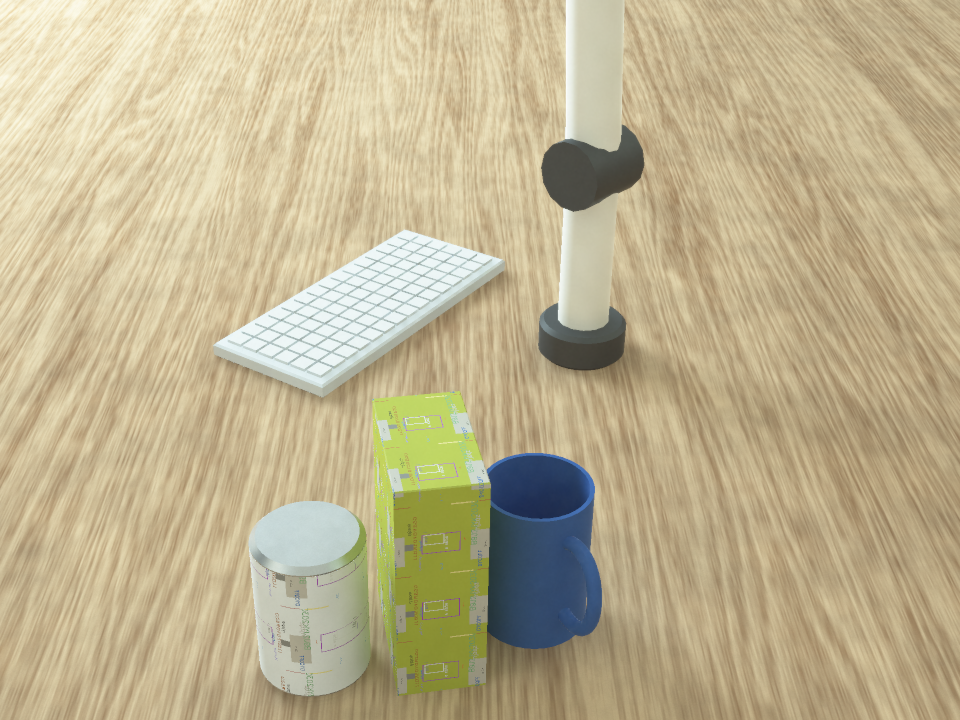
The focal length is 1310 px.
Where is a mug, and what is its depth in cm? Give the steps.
Pixel: (541, 552)
Edges: (543, 453), (544, 647)
Size in the image = sqrt((544 - 543)^2 + (647 - 453)^2) = 194 px
Real size: about 13.2 cm
Depth = focal length * real size / size in the image = 1310 * 13.2 / 194 = 89.1 cm
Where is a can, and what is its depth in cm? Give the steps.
Pixel: (311, 597)
Edges: (303, 501), (322, 695)
Size in the image = sqrt((322 - 303)^2 + (695 - 501)^2) = 195 px
Real size: about 12.6 cm
Depth = focal length * real size / size in the image = 1310 * 12.6 / 195 = 84.6 cm
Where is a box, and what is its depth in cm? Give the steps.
Pixel: (431, 541)
Edges: (429, 394), (439, 690)
Size in the image = sqrt((439 - 429)^2 + (690 - 394)^2) = 296 px
Real size: about 19.4 cm
Depth = focal length * real size / size in the image = 1310 * 19.4 / 296 = 85.9 cm
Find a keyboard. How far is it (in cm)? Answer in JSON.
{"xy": [358, 312], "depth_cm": 126.3}
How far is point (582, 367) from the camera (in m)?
1.20
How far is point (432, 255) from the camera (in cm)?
137.4
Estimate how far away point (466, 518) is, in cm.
79.2
